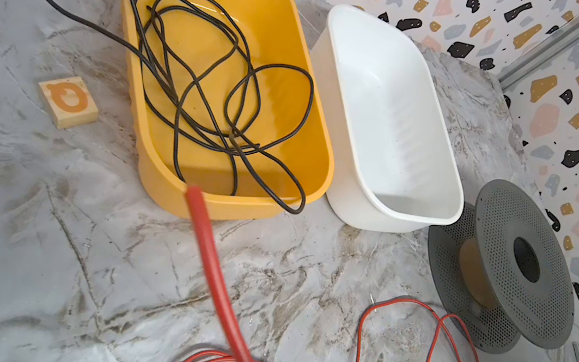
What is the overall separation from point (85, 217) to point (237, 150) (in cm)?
13.2

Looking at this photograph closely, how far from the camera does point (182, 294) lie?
27.5 cm

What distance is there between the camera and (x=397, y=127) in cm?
50.3

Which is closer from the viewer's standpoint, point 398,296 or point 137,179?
point 137,179

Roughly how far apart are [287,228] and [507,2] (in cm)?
57.1

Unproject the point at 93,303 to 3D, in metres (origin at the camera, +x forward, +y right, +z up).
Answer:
(0.241, -0.134, -0.079)

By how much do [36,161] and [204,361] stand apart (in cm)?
18.1

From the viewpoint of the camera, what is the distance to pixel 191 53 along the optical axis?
1.237 feet

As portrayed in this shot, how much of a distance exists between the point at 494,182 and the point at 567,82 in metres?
0.430

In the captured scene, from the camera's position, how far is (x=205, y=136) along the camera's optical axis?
338mm

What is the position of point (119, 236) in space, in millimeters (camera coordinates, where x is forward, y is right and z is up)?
(270, -127, -40)

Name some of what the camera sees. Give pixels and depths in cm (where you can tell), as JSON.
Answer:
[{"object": "red wire", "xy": [220, 287]}, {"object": "bare spool", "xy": [499, 231], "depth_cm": 43.3}]

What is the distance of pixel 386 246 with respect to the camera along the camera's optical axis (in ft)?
1.372

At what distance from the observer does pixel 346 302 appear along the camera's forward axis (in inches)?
13.99

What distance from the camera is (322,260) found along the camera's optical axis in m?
0.361

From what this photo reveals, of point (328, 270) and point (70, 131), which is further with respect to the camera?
point (328, 270)

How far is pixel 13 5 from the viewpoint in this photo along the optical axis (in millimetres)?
304
